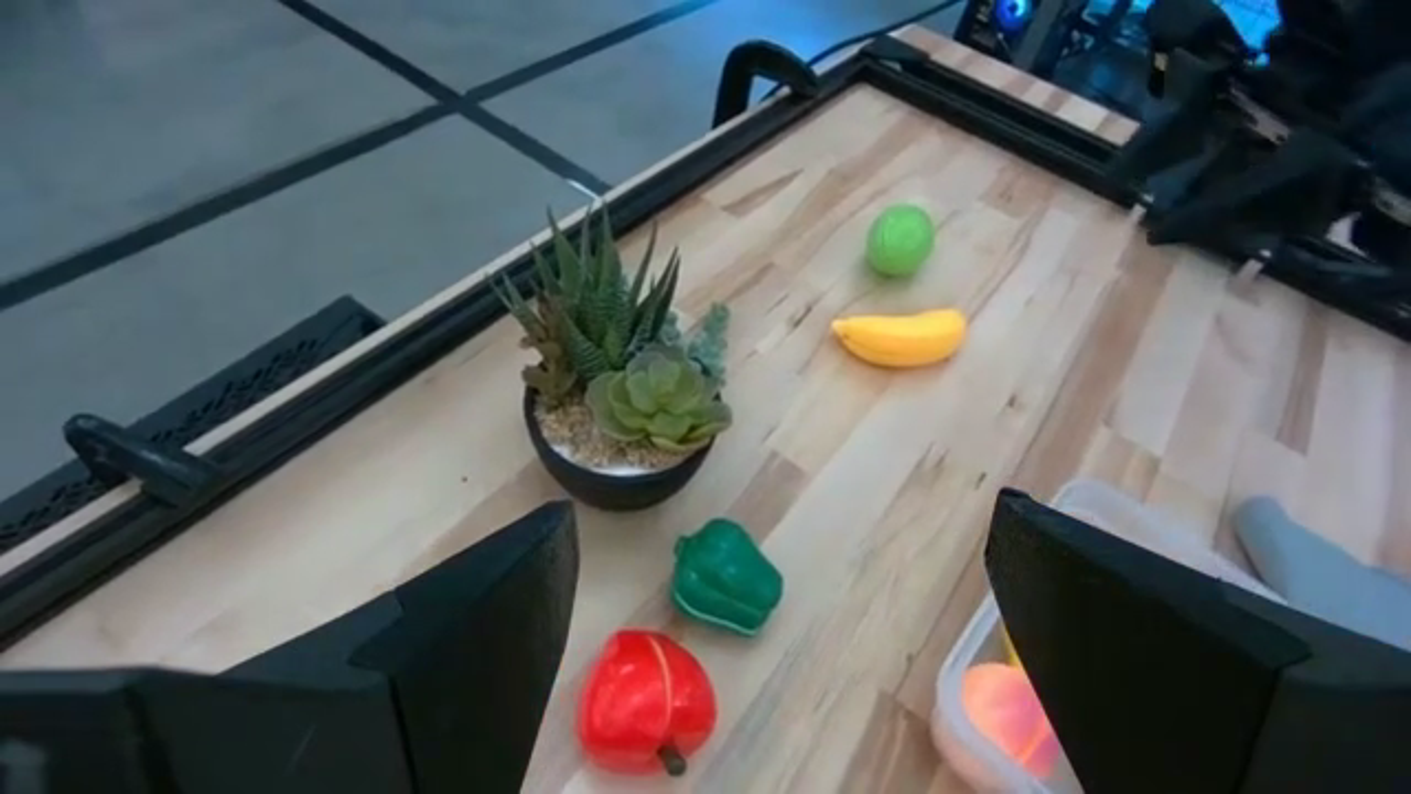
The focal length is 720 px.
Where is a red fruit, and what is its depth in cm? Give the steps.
Position in the image: (649, 695)
Edges: (587, 686), (713, 728)
Apparent size = √((713 - 587)² + (728 - 686)²) = 133 px
True size ≈ 5.6 cm
Depth = focal length × true size / apparent size = 720 × 5.6 / 133 = 30.3 cm
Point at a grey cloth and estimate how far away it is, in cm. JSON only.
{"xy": [1334, 587], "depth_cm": 41.2}
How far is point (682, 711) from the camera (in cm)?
29.1
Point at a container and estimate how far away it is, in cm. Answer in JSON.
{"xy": [1090, 499], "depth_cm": 36.9}
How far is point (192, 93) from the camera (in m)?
2.005
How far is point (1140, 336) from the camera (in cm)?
56.3
